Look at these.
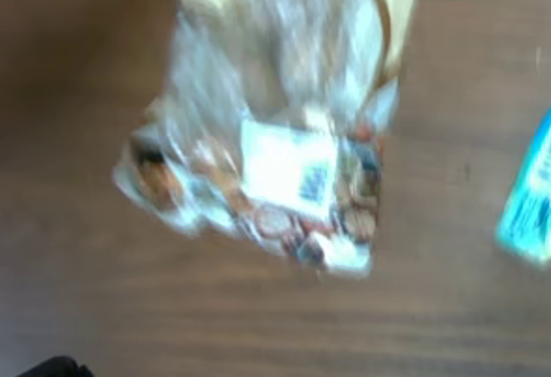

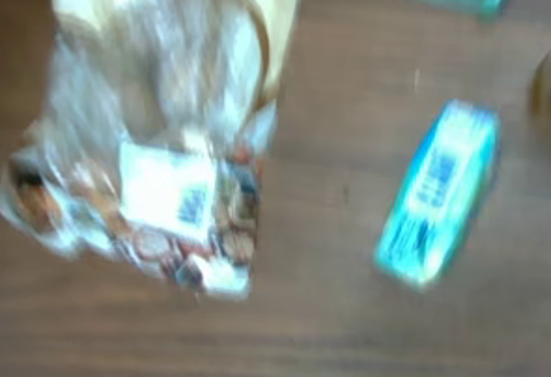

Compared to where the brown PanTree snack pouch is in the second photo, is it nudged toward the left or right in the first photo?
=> Right.
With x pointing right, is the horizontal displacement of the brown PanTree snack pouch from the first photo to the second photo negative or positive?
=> Negative.
